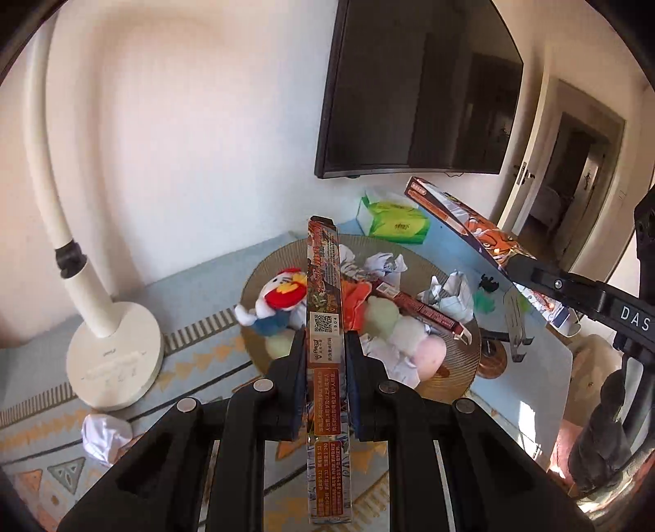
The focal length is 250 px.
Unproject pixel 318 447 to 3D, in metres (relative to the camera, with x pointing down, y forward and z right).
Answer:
(0.067, 0.080, -0.002)

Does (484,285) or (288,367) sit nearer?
(288,367)

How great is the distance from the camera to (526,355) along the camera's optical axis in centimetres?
31.3

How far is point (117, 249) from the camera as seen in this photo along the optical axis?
0.26 m

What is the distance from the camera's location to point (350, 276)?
0.979ft

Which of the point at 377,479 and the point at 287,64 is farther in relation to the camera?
the point at 287,64

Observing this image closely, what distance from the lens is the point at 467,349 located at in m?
0.24

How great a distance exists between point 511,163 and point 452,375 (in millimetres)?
1727

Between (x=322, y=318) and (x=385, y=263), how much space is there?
22.6 cm

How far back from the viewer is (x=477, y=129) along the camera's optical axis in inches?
19.36

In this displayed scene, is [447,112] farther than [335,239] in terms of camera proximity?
Yes

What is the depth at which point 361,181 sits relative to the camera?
0.50 metres

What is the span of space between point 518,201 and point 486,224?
202.8 centimetres

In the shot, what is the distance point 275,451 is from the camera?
19.4cm

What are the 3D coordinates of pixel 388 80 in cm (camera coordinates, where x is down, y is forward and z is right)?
(-25.9, 25.7, 8.5)

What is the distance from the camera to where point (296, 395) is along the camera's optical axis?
0.252ft

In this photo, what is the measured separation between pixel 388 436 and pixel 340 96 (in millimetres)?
310

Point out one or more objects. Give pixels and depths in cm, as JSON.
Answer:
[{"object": "long orange pen box", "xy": [324, 287], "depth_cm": 12.3}, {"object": "woven basket", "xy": [467, 360], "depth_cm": 22.7}, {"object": "plush toy", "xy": [274, 303], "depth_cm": 21.7}]
